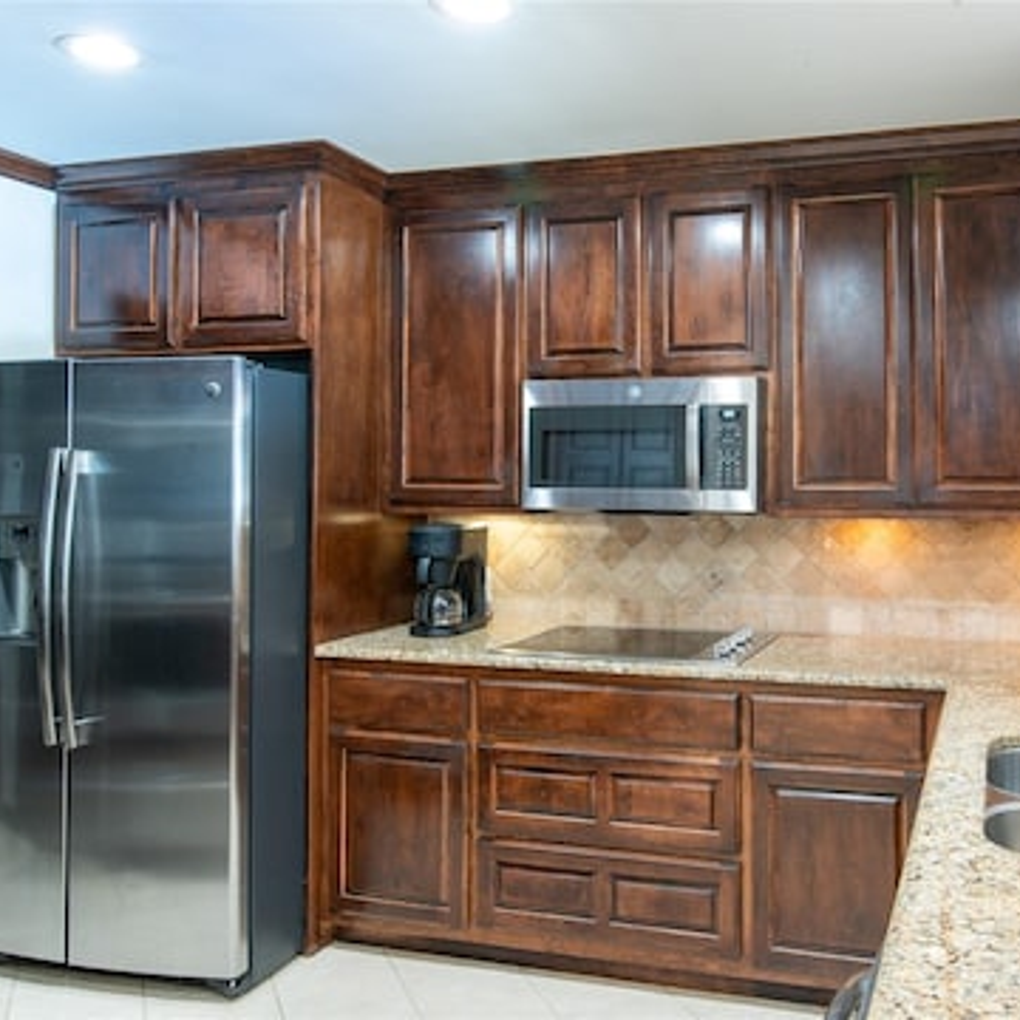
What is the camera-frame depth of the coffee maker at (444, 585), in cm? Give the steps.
Opposite edges: (448, 521), (448, 636)
Physical span parallel to the image plane ≈ 36.3 cm
Apparent span = 636 - 521 = 115 px
Focal length ≈ 1060 px
Depth = focal length · physical span / apparent span = 1060 · 36.3 / 115 = 334.6 cm
